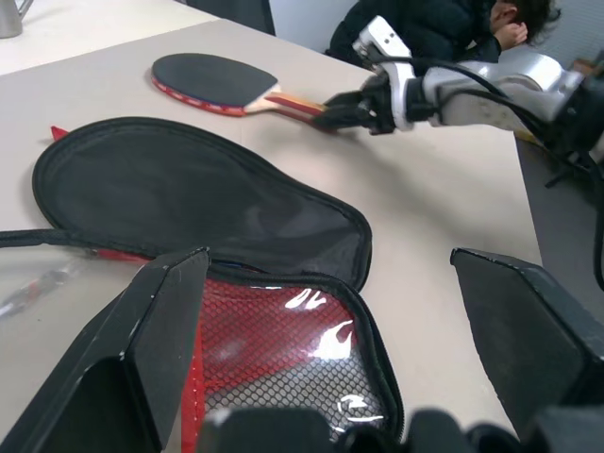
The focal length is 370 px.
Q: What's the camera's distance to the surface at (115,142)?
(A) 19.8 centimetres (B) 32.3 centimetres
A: B
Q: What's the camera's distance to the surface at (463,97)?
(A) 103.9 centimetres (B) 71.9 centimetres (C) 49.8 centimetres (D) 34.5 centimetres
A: D
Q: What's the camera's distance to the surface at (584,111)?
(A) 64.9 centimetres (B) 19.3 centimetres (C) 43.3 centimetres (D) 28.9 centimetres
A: D
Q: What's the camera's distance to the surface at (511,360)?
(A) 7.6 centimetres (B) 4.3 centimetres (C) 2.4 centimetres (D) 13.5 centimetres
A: A
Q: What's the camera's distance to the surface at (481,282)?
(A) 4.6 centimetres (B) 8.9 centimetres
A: B
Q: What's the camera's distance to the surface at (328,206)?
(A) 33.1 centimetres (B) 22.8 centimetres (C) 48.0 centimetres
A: A
